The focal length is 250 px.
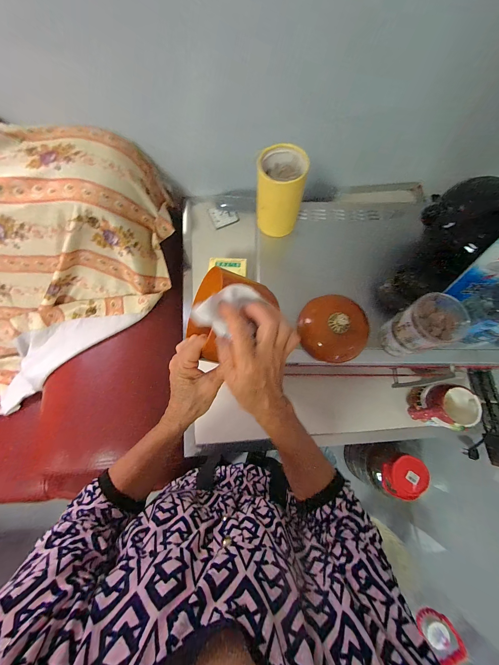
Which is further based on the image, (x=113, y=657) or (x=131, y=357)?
(x=131, y=357)

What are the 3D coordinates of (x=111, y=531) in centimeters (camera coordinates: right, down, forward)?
(-15.9, 22.9, 29.1)

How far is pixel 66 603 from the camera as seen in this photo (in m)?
0.194

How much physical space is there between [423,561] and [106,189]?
175.2 cm

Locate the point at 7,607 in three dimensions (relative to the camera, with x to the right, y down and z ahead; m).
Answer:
(-0.185, 0.209, 0.192)

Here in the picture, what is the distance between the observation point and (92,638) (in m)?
0.171

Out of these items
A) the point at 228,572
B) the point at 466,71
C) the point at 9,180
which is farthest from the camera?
the point at 466,71

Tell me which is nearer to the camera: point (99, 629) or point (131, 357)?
point (99, 629)

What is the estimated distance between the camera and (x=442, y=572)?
3.245ft

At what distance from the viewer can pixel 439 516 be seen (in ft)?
3.267

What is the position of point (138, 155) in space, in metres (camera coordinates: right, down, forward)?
(-0.308, -0.491, 0.700)

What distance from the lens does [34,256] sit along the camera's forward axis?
66.8 centimetres

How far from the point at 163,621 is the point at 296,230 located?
59.1cm

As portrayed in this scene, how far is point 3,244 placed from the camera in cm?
62.9

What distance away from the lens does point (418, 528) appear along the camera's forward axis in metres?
1.082

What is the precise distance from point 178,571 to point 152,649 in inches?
2.06

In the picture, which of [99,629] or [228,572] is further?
[228,572]

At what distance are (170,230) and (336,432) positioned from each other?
0.854m

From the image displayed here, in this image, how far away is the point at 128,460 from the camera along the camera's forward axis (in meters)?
0.317

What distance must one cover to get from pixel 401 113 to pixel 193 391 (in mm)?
972

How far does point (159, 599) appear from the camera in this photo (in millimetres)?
190

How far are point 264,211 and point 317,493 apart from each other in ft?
1.512

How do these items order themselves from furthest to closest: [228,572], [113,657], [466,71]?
[466,71], [228,572], [113,657]
